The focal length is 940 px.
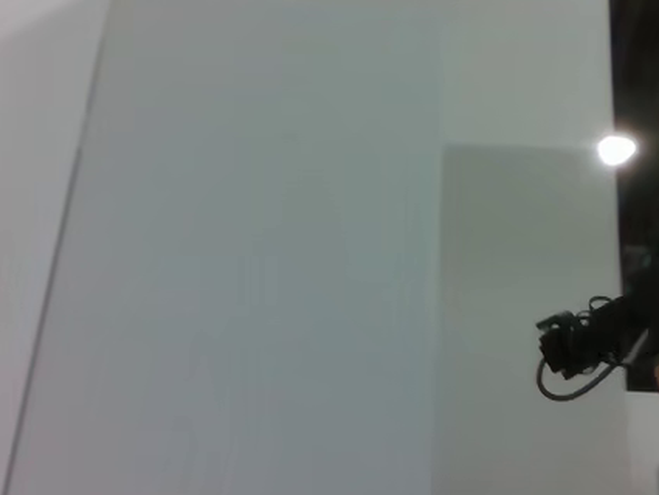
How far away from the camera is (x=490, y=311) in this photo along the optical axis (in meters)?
1.943

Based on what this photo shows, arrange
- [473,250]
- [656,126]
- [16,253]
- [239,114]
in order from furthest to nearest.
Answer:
[656,126]
[473,250]
[239,114]
[16,253]

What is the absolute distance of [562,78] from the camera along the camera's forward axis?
2.120 meters

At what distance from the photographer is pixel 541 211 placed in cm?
200.6

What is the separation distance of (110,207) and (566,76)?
1406mm

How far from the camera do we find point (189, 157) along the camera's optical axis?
1.013m

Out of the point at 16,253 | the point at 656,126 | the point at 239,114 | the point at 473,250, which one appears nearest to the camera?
the point at 16,253

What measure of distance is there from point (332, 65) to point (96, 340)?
0.395 meters

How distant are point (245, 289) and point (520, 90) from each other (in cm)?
133.5

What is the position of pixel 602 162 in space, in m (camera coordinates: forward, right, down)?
(2.029, 0.591, -0.185)

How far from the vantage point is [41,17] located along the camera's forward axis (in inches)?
36.19

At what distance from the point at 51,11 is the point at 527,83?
139.9 centimetres

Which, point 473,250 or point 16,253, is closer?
point 16,253

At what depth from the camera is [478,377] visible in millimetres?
1897

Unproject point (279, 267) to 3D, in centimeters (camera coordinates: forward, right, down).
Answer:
(97.1, -5.1, 2.1)

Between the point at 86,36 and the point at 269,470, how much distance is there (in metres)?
0.494

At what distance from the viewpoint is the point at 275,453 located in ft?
2.973

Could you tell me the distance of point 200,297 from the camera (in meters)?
0.958

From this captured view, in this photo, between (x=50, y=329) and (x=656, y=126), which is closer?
(x=50, y=329)

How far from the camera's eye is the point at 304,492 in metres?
0.894

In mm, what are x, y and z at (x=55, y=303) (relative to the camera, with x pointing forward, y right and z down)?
(953, -271, 55)

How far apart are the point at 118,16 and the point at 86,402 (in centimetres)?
43.8
